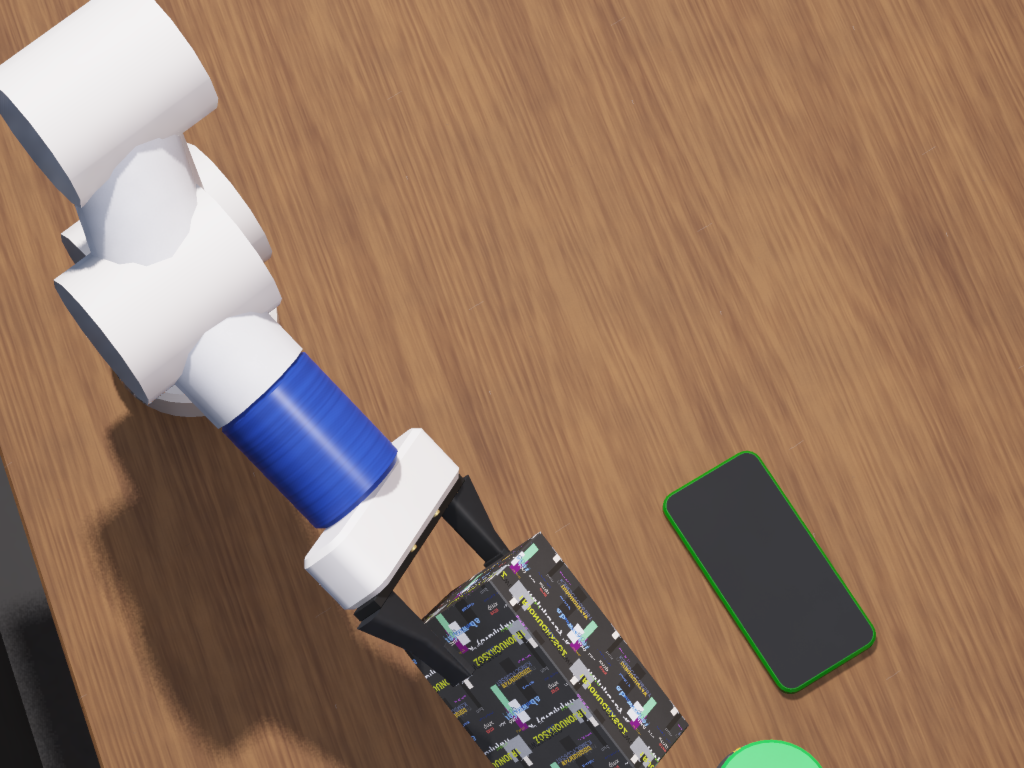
From this vantage point, how far off is the phone at (x=769, y=572)?
A) 340 centimetres B) 164 centimetres
Answer: B)
From this vantage point, how far off is the spot at pixel (x=160, y=475)?
A) 167 centimetres B) 330 centimetres
Answer: A)
From this vantage point, how far off is the spot at pixel (x=702, y=511)?
A) 165 centimetres B) 39 centimetres C) 81 centimetres D) 338 centimetres
Answer: A)
From this vantage point, how far off is the spot at pixel (x=927, y=745)?
A) 161 centimetres B) 79 centimetres
Answer: A)
